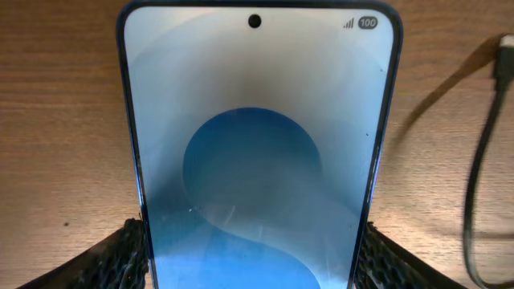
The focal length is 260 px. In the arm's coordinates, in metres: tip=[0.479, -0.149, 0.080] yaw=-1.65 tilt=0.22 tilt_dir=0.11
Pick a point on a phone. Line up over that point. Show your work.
Phone: at (259, 77)
Going straight down, the gripper lands at: (255, 237)
Offset right in the image ~ 0.001 m
Offset up in the image ~ 0.056 m
Image right, in the arm's axes = (cos(yaw), sin(yaw)) = (cos(-1.65), sin(-1.65)) = (-0.079, -0.997)
Image up, in the arm's axes = (-sin(yaw), cos(yaw)) = (0.997, -0.079)
Move = offset right * image right + offset up * image up = 0.001 * (-0.079, -0.997) + 0.056 * (0.997, -0.079) = (0.056, -0.005) m
Goal = tip + move = (0.479, -0.149) + (0.056, -0.005) = (0.535, -0.154) m
Distance to move = sqrt(0.056**2 + (-0.005)**2) = 0.056 m
Already lined up (within 0.02 m)? 0.056 >= 0.02, so no
